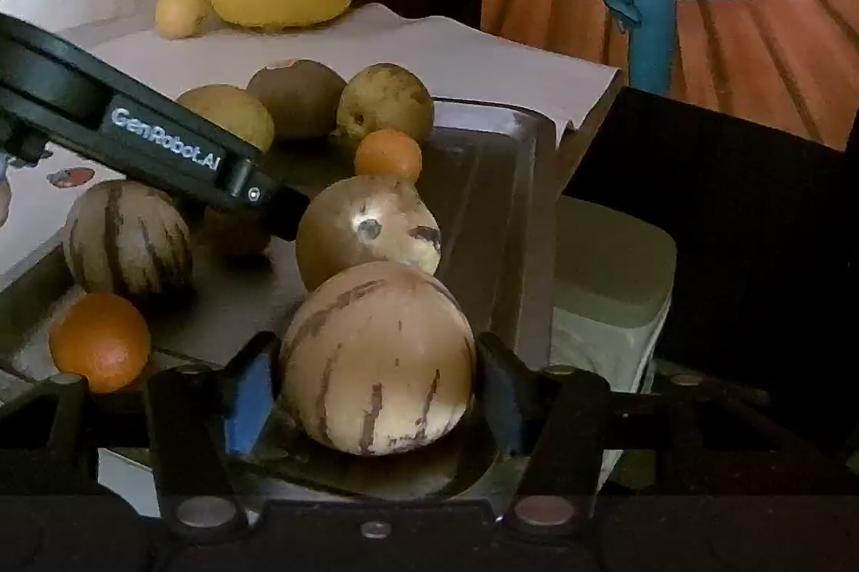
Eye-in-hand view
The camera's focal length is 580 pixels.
Q: Verify: width of the striped beige melon at <376, 355> > 3 centimeters? Format: JSON
A: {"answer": true}
Q: In this picture, how far from the camera is the striped beige melon at <376, 355>? Report lengths in cm. Format: JSON
A: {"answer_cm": 11.9}
Q: What's nearer the camera in this picture, the kiwi at <302, 91> or the large yellow-green fruit at <230, 108>? Format: JSON
A: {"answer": "large yellow-green fruit"}
Q: Can you tell how far the metal tray at <487, 178> is from the camera? Report lengths in cm. Format: JSON
A: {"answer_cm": 30.6}
